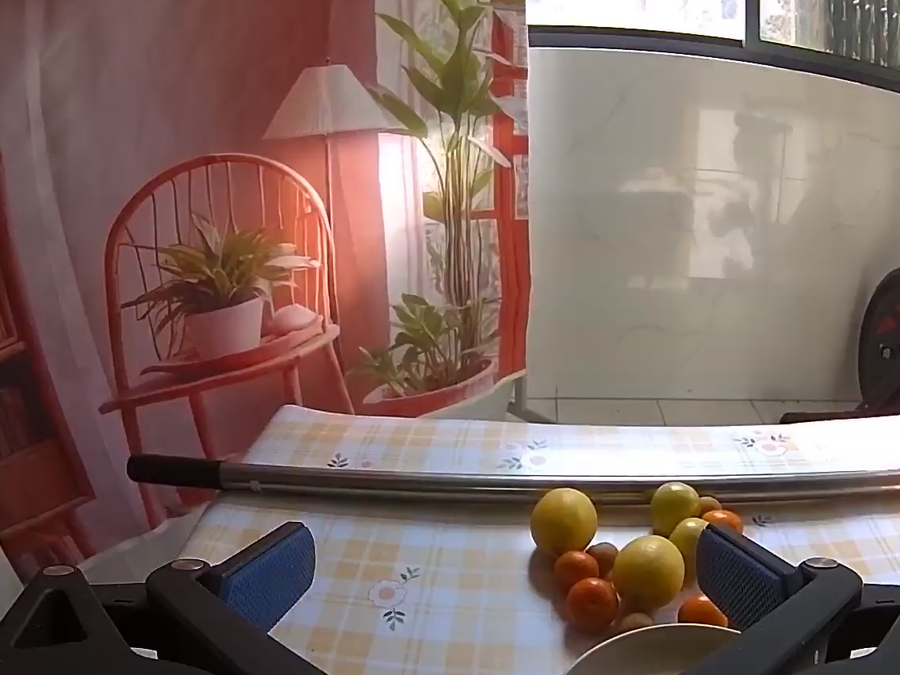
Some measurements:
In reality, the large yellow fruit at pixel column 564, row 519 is 5.7 centimetres wide.
